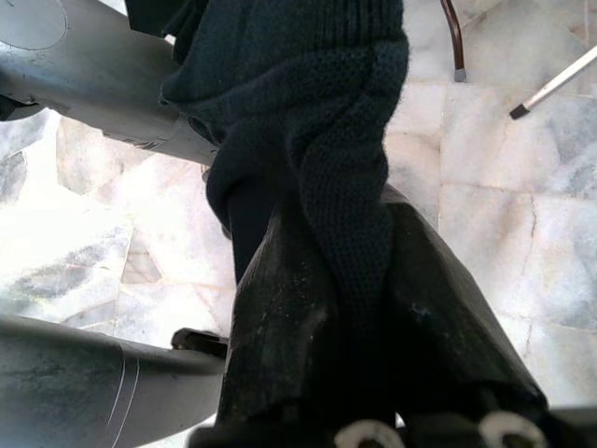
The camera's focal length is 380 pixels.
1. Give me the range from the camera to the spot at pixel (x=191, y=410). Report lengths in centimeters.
Around 31.9 cm
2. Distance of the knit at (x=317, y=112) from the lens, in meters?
Around 0.062 m
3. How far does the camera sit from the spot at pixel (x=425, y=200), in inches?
Around 32.9 in
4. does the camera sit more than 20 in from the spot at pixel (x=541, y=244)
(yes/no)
Yes
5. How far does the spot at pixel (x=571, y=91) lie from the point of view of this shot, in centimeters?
Around 86.9 cm
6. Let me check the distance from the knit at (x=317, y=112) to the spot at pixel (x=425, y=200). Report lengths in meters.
Around 0.822 m
